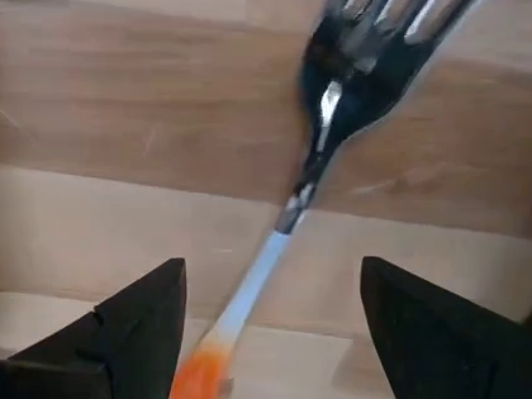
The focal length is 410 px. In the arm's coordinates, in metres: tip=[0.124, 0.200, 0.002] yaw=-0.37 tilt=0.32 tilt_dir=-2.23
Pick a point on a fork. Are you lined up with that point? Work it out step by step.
Fork: pixel (329, 139)
Where the gripper would land: (281, 240)
Gap right in the picture ≈ 0.010 m
Gap up in the picture ≈ 0.033 m
Picture right, in the arm's axes = (cos(yaw), sin(yaw)) = (cos(-0.37), sin(-0.37)) = (0.932, -0.362)
Picture up, in the arm's axes = (-sin(yaw), cos(yaw)) = (0.362, 0.932)
Move = gap right * picture right + gap up * picture up = 0.010 * (0.932, -0.362) + 0.033 * (0.362, 0.932) = (0.021, 0.027) m
Goal = tip + move = (0.124, 0.200) + (0.021, 0.027) = (0.145, 0.227) m
Distance to move = sqrt(0.021^2 + 0.027^2) = 0.034 m
Lined up (within 0.02 m)? 0.034 >= 0.02, so no
